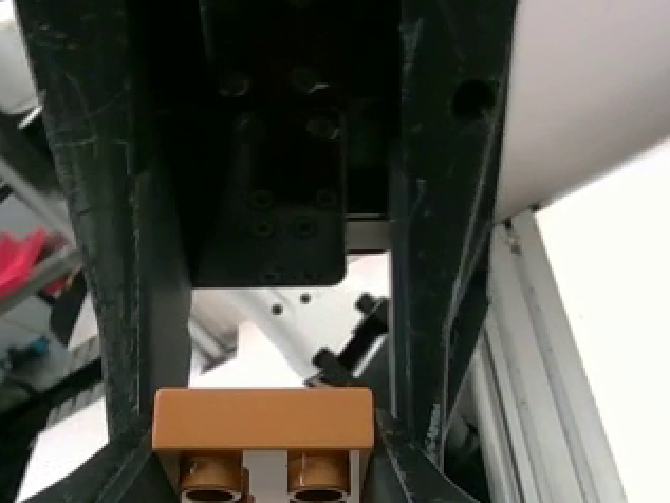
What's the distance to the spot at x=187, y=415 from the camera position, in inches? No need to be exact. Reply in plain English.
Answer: Estimated at 5 inches.
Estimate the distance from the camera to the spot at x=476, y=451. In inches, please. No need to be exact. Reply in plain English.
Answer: Somewhere near 24 inches.
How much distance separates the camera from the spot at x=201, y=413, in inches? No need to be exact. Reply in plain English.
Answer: About 5 inches from the camera.
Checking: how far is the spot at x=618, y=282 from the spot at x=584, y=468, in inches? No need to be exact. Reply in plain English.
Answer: Roughly 7 inches in a straight line.
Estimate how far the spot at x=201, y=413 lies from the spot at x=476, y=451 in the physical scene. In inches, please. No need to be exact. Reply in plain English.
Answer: roughly 20 inches
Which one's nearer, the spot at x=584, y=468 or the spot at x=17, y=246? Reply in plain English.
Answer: Closer: the spot at x=584, y=468
